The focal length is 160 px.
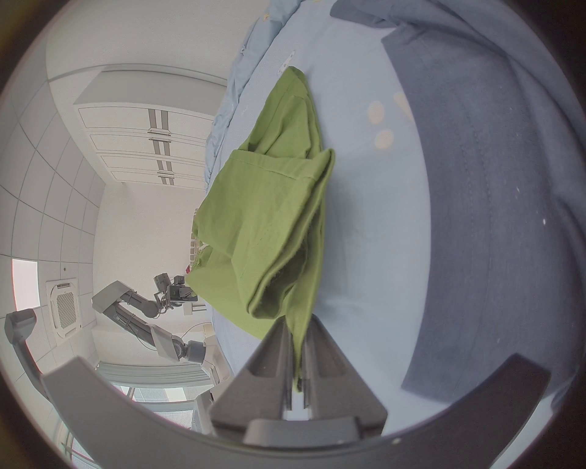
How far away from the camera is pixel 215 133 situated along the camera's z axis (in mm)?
732

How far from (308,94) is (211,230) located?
20.6cm

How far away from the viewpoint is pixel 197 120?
1065mm

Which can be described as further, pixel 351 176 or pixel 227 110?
pixel 227 110

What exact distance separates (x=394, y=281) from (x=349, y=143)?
0.075 m

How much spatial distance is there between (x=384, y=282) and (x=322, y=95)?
13.9 cm

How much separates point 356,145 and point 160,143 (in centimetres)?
200.4

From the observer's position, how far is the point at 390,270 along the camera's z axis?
5.9cm

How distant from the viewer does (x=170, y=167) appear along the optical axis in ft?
5.327

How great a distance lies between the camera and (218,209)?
0.712 feet

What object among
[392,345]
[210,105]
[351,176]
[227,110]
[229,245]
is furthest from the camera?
[210,105]

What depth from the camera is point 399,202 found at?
5.7 cm

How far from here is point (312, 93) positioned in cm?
10.9

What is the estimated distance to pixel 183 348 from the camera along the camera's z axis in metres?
0.399

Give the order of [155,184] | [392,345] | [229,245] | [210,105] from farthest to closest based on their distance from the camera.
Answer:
[155,184] → [210,105] → [229,245] → [392,345]

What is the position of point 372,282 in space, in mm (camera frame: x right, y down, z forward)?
(37, 22, 66)

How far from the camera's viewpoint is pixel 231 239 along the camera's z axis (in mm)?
195

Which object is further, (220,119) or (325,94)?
(220,119)

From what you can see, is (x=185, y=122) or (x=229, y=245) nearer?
(x=229, y=245)

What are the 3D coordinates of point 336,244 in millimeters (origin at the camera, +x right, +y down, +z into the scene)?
(26, 5, 88)

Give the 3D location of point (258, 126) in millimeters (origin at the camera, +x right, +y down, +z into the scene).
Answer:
(-45, -142, 181)

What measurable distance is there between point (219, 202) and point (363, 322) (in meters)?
0.226
